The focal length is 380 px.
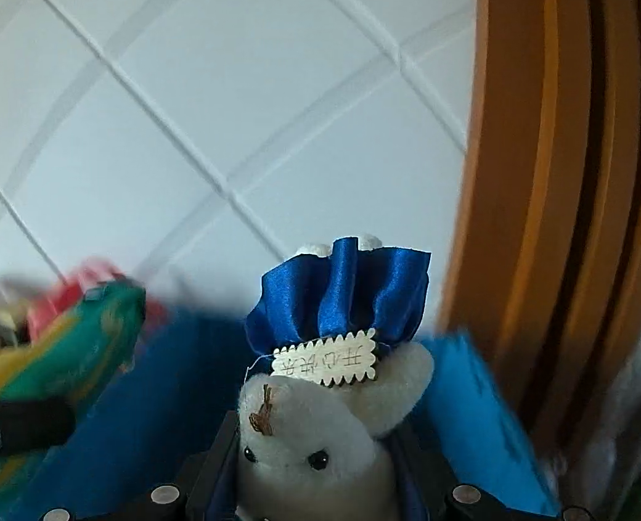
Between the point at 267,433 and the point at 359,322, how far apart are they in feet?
0.13

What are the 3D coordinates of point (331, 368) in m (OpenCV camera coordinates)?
(0.003, 0.028, 0.095)

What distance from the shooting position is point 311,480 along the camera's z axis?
7.9 centimetres

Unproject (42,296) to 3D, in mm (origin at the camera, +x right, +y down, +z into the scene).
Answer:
(-635, 54, 695)

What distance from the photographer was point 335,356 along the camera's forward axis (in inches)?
3.79

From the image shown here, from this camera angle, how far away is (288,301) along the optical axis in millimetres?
108

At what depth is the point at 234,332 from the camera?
1.799ft

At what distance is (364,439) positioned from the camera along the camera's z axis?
0.09 meters

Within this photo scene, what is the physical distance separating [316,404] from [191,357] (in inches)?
17.65

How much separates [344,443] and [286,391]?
0.063 ft

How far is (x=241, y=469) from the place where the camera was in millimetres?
84

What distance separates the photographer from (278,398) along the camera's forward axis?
0.08 metres

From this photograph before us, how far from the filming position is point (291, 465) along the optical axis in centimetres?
8.0

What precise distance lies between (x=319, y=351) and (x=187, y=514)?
0.176 feet

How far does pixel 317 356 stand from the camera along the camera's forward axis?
0.322 ft

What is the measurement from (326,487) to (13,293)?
94.7 centimetres

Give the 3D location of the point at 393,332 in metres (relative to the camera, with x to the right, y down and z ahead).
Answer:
(0.020, 0.019, 0.099)
